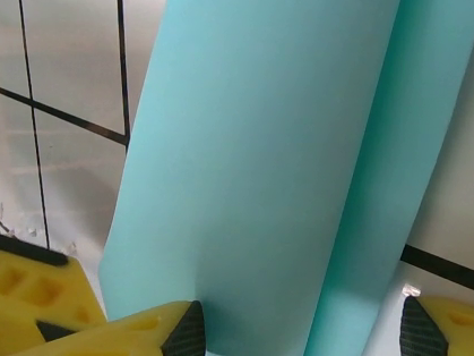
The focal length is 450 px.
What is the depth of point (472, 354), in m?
0.07
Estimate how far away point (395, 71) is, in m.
0.08
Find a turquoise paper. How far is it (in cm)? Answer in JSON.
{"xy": [273, 43], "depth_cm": 7.4}
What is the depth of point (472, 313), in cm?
7.9
